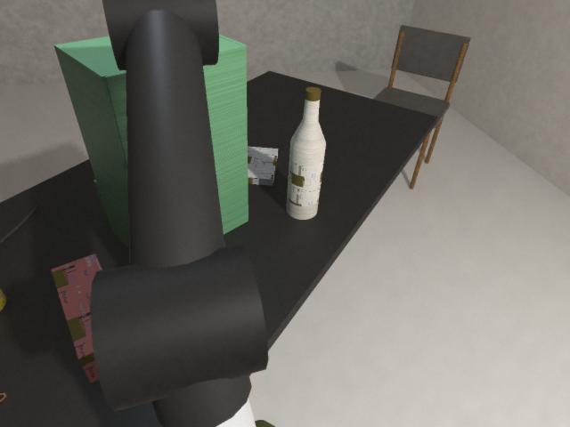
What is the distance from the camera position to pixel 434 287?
1.897 meters

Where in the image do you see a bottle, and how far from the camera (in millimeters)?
(306, 161), 823 millimeters

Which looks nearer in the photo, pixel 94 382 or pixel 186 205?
pixel 186 205

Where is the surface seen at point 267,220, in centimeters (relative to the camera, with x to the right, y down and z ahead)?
(-4.1, 1.6, 91.7)

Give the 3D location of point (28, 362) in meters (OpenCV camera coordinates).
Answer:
(-0.406, 0.237, 0.620)

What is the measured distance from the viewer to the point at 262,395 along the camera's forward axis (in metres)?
1.451

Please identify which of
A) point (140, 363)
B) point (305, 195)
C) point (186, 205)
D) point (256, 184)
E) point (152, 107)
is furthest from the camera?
point (256, 184)

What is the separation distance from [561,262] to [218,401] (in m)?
2.351

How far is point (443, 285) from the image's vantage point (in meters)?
1.913

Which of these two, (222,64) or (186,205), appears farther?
(222,64)

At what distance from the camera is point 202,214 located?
1.013 ft

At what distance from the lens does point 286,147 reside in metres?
1.185

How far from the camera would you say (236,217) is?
874 mm

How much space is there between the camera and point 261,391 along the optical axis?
146.1 cm

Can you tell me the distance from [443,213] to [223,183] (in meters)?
1.899

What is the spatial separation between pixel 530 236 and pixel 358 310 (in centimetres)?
120.2

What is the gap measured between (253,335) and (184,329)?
0.046 metres

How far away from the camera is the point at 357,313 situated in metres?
1.757
